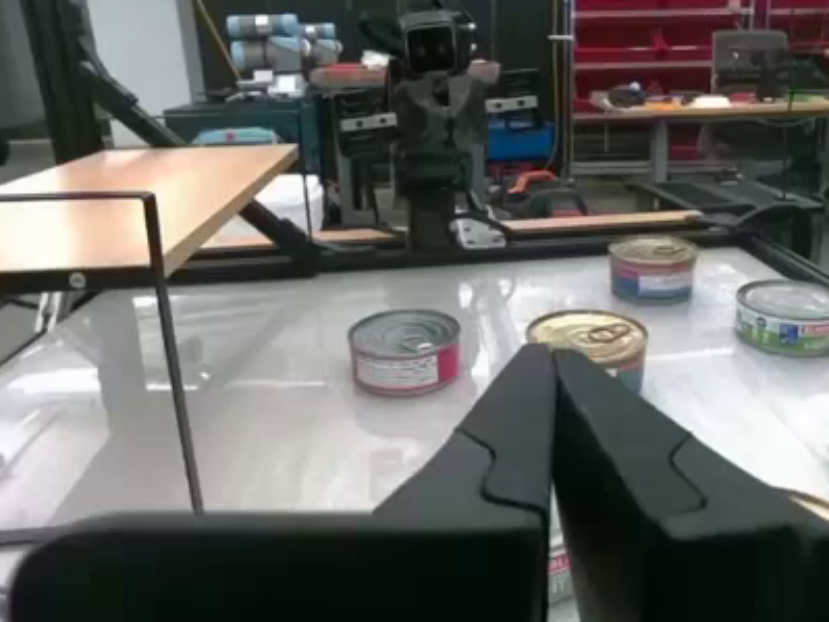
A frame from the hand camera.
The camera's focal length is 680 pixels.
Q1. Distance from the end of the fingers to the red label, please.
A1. 38.3 cm

